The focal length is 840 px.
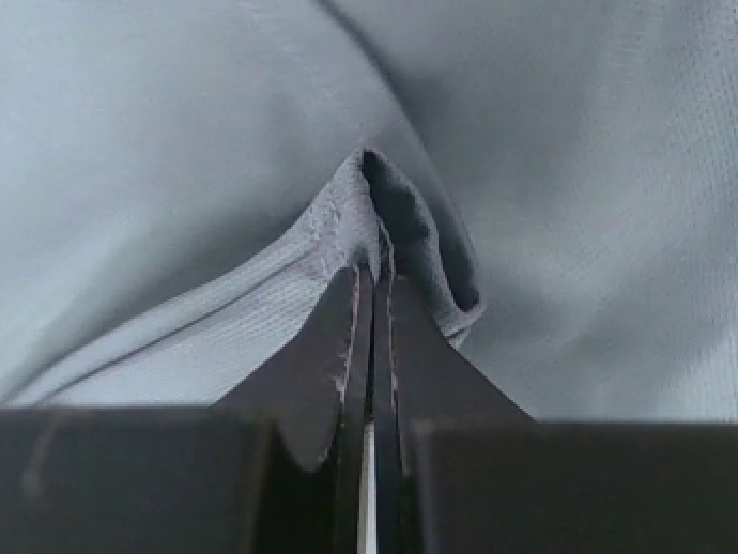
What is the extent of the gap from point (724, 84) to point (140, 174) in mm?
144

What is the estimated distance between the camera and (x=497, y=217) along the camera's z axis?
7.14 inches

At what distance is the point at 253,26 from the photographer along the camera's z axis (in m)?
0.18

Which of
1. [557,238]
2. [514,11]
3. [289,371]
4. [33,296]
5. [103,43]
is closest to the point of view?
[289,371]

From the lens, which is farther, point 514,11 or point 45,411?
point 514,11

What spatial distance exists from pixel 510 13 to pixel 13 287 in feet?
0.59

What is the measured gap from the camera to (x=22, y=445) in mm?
36

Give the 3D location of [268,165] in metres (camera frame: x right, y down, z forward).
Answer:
(-0.024, -0.027, 0.200)

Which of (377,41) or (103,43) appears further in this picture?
(103,43)

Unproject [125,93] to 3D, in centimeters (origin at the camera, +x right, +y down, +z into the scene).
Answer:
(-6.1, -4.6, 20.6)

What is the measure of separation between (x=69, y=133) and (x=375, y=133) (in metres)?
0.09

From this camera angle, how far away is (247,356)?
23.6 centimetres

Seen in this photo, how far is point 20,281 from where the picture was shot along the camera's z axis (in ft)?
0.85

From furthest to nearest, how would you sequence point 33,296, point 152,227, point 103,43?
point 33,296, point 152,227, point 103,43

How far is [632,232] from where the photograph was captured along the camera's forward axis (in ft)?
0.55

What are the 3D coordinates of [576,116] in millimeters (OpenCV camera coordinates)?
(41, -31, 160)

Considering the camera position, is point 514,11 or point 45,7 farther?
point 45,7

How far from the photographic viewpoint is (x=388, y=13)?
16.5cm

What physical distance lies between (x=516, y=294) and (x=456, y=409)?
0.11 m

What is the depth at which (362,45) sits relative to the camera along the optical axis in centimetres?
17.2

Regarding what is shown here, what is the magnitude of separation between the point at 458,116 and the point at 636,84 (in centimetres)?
3.7

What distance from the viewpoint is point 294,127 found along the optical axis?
0.625 ft

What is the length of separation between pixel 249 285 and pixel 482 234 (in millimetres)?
71
